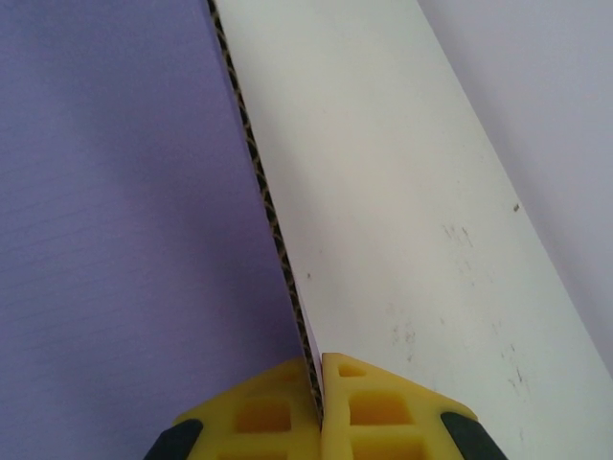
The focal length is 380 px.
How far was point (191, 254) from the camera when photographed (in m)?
0.10

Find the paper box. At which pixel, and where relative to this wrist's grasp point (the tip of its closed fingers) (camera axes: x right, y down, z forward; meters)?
[115, 211], offset (-0.051, -0.040, 0.003)

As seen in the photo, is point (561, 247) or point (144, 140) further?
point (561, 247)

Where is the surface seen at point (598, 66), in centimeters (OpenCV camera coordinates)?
(26.6, -14.9, 34.1)

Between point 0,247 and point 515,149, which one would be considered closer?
point 0,247

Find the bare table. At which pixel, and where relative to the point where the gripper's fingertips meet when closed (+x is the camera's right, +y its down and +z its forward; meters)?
[383, 192], offset (0.061, -0.066, 0.216)

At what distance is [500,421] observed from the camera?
32.4 centimetres

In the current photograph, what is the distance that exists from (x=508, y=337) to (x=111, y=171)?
0.38 metres

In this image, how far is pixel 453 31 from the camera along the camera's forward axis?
41.3 cm

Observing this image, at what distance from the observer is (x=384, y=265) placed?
28.9 centimetres

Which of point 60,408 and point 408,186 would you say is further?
point 408,186

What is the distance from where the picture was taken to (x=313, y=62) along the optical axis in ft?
0.98

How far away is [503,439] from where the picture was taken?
321 mm

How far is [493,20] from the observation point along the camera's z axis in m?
0.38

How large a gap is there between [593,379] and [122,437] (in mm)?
536

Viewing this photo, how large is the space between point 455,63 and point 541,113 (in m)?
0.11

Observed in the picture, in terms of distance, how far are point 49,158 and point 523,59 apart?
0.43 meters

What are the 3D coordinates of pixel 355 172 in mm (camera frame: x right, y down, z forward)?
(37, -45, 297)

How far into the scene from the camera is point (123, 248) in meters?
0.10
